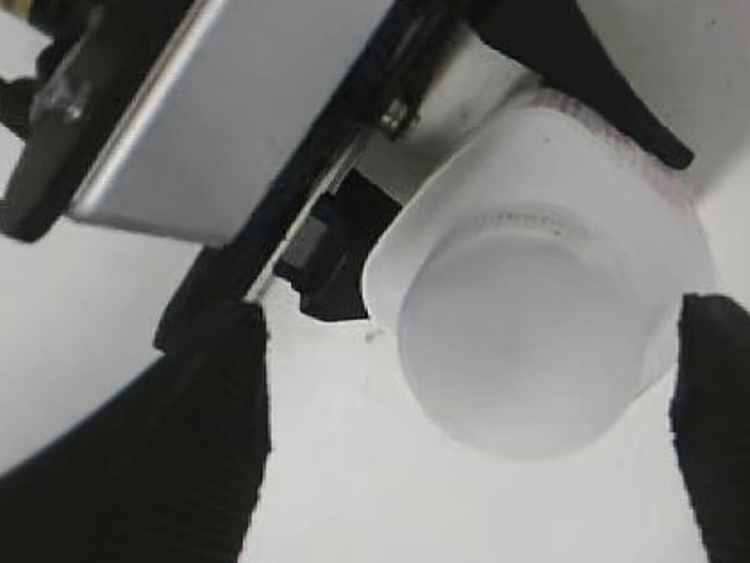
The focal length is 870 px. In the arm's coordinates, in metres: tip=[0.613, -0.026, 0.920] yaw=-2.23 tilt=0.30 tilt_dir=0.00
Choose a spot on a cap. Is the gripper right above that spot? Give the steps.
Cap: pixel (525, 347)
Going straight down, the gripper lands at: (490, 329)
Gap right in the picture ~ 0.005 m
Gap up in the picture ~ -0.003 m
Picture right, in the arm's axes = (cos(yaw), sin(yaw)) = (cos(-2.23), sin(-2.23)) = (-0.612, -0.790)
Picture up, in the arm's axes = (-sin(yaw), cos(yaw)) = (0.790, -0.612)
Move = gap right * picture right + gap up * picture up = 0.005 * (-0.612, -0.790) + (-0.003) * (0.790, -0.612) = (-0.005, -0.002) m
New position = tip + move = (0.613, -0.026) + (-0.005, -0.002) = (0.608, -0.028) m
Distance to move = sqrt((-0.005)**2 + (-0.002)**2) = 0.005 m
Lined up (within 0.02 m)? 0.005 < 0.02, so yes
